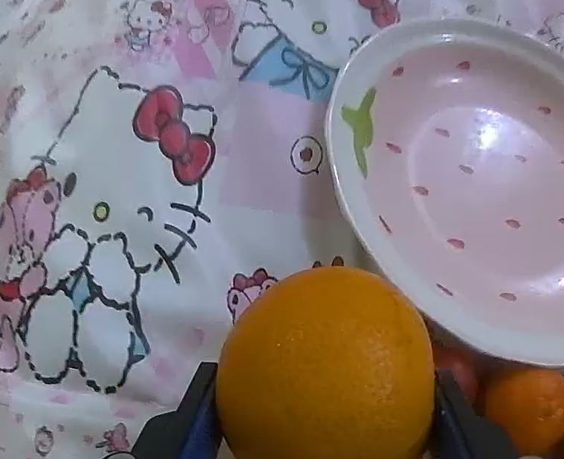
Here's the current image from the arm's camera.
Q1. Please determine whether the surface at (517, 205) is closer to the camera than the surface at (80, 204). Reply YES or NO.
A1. NO

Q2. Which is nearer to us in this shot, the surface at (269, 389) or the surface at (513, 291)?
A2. surface at (269, 389)

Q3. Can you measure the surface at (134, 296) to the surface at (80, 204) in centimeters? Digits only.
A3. 4.5

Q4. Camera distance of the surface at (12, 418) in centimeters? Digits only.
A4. 14.3

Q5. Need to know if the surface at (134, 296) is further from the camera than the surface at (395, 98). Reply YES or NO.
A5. NO

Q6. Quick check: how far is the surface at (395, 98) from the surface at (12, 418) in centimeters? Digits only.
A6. 23.1

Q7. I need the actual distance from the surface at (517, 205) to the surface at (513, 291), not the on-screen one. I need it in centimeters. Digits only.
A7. 5.0

